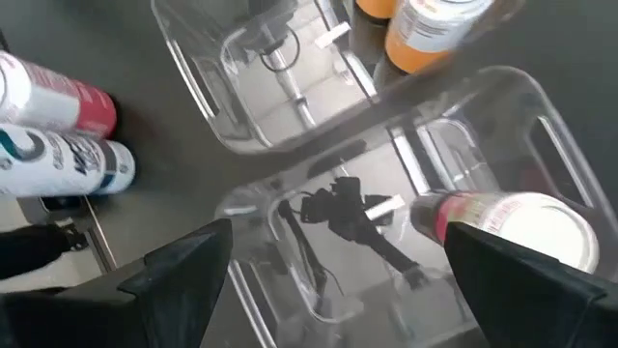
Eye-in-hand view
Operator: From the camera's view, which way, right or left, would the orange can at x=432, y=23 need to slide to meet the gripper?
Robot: Left.
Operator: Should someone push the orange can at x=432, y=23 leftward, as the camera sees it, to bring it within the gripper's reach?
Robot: Yes.
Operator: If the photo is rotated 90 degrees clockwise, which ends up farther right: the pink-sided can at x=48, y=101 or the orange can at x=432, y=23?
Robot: The orange can.
